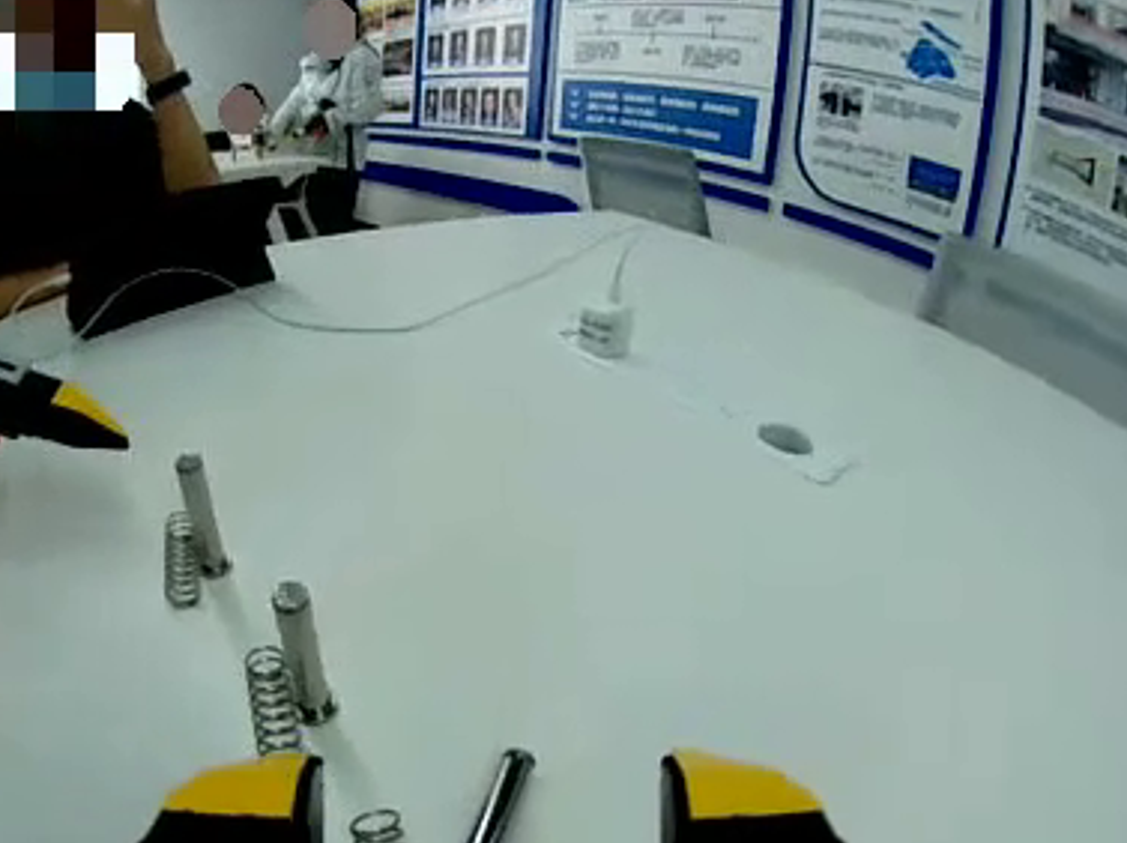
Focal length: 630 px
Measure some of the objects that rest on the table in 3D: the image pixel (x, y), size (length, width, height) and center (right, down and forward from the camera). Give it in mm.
- metal pin: [294, 614], [12, 10, 57], [-80, 77, 175] mm

